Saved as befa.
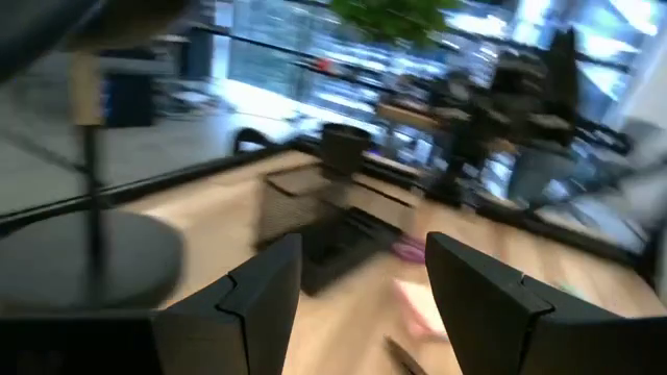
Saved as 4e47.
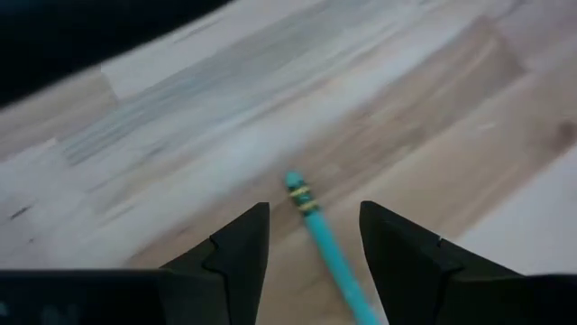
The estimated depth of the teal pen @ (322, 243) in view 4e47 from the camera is 4.9 inches.
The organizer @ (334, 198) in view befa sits 16.4 inches from the camera.
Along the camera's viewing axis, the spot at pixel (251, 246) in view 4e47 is 3.0 inches out.
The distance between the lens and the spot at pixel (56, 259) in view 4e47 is 4.4 inches.
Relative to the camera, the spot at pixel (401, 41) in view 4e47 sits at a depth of 5.7 inches.
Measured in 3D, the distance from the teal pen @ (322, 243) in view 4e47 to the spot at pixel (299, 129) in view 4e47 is 2.0 inches.
